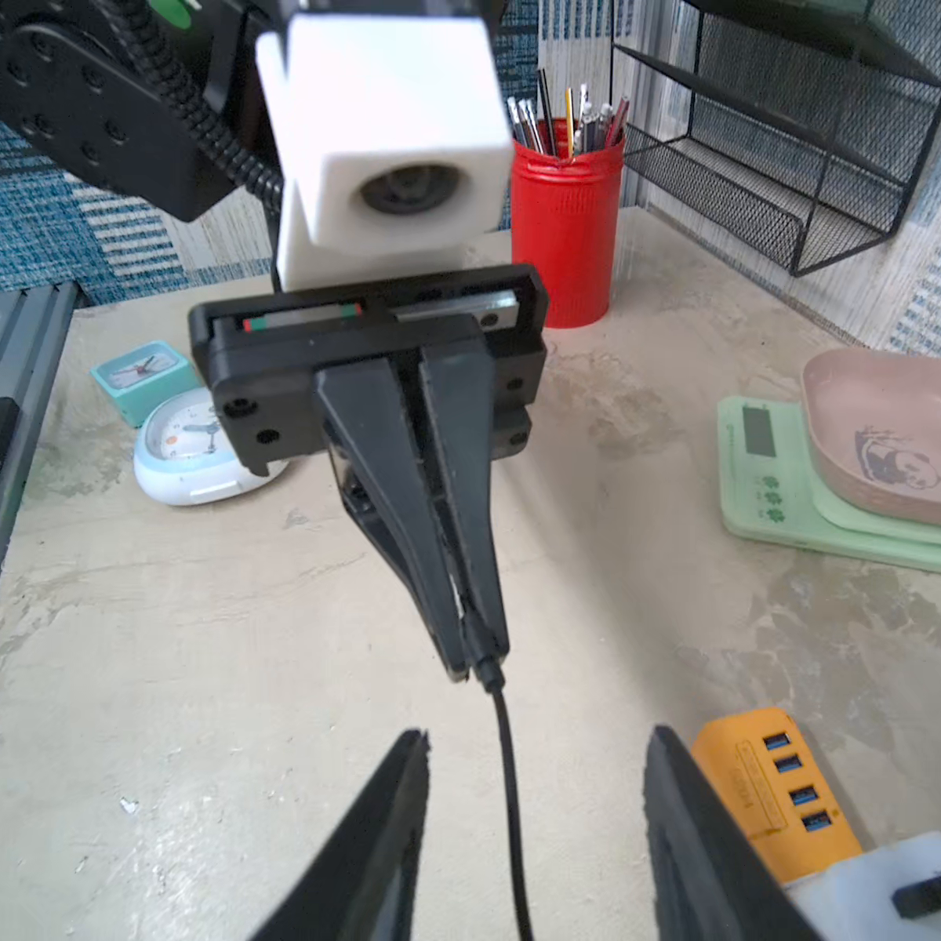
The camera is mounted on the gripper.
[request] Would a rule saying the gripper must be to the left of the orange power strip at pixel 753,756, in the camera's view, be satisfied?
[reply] Yes.
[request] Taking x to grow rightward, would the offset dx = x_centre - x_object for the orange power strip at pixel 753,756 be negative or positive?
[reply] Negative.
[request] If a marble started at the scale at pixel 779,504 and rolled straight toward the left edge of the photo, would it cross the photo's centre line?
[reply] Yes.
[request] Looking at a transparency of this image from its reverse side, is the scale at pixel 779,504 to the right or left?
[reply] Left.
